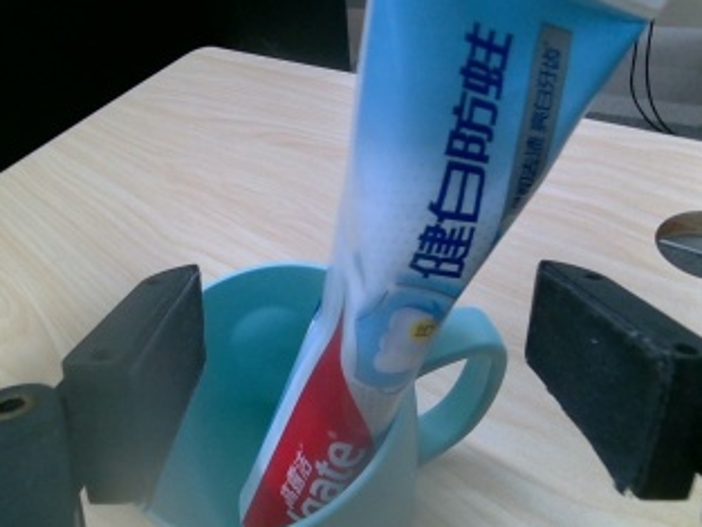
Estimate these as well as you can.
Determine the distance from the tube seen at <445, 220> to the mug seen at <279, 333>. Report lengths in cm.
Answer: The distance is about 11.6 centimeters.
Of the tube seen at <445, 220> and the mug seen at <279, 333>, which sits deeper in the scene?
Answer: I think the mug.
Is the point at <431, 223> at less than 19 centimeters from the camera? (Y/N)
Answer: Y
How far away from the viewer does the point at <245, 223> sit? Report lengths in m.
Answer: Roughly 0.344 meters.
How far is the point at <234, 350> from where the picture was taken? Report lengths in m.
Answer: Approximately 0.183 meters.
